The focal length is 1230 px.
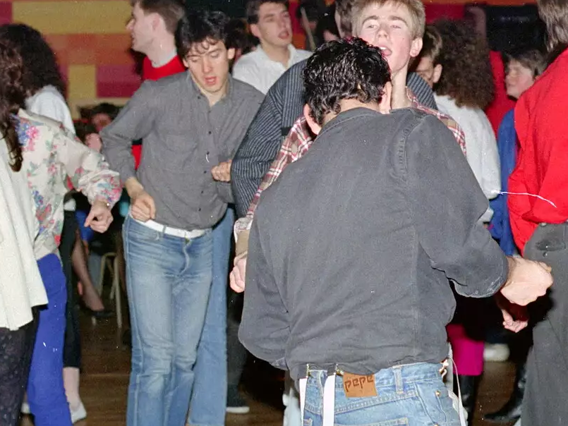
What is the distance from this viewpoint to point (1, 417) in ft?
11.3

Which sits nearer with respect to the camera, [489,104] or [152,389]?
[152,389]

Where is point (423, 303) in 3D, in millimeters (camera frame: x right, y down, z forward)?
(256, 167, 2293)

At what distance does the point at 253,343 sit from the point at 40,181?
154 centimetres

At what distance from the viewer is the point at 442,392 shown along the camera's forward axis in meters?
2.29

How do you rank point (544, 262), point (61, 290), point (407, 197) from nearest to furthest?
point (407, 197) < point (544, 262) < point (61, 290)

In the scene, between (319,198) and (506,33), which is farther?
(506,33)

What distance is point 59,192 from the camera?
390cm

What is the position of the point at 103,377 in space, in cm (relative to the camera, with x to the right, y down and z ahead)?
(-90, 83, 612)

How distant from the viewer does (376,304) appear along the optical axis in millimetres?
2244

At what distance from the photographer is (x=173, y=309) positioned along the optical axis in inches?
165

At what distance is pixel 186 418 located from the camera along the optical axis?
463 centimetres

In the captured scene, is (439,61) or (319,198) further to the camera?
(439,61)

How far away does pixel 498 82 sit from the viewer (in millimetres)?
6352

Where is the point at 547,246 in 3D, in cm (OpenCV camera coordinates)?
(70, 9, 333)

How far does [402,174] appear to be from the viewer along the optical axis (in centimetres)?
223

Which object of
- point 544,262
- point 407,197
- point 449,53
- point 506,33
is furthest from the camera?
point 506,33

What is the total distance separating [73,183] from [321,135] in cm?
179

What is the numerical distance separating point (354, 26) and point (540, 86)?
29.9 inches

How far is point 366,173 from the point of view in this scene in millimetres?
2245

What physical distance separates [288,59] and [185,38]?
1.71 metres

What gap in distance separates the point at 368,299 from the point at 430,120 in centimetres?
35

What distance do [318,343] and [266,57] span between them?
3.59 metres
